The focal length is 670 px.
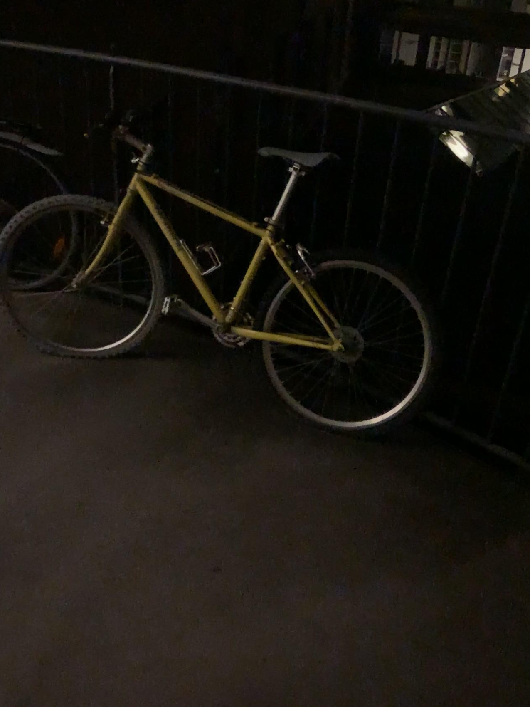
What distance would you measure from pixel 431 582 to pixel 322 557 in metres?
0.29

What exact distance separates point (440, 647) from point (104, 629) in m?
0.80

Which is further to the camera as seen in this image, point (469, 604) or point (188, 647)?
point (469, 604)

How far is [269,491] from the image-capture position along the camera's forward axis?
2.02 meters

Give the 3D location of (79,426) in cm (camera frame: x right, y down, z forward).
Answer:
(-62, 24, 223)

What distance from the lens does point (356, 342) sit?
2264mm

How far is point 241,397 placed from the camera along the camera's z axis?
2400mm

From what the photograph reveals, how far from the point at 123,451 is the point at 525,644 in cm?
125

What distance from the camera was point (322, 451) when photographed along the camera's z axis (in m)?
2.19

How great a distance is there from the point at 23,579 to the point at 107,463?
1.49ft

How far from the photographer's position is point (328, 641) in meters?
1.60

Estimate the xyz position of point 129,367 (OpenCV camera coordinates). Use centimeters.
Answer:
(-51, 5, 253)

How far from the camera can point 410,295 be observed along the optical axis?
2.12 meters

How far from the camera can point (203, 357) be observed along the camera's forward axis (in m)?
2.60

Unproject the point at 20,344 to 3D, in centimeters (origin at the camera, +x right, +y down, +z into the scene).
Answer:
(-96, -3, 263)

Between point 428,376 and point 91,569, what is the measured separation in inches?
45.9

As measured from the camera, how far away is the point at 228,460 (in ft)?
6.99

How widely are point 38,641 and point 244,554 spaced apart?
0.54m

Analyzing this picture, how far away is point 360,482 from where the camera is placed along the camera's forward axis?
6.79ft
